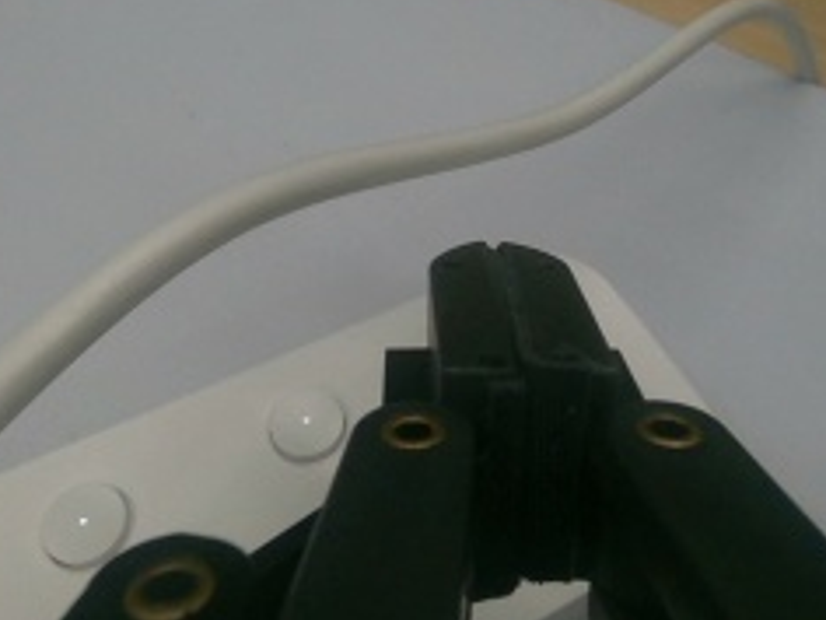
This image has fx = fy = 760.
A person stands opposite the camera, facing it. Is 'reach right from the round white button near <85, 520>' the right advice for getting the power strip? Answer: no
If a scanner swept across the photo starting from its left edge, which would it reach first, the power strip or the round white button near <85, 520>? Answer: the round white button
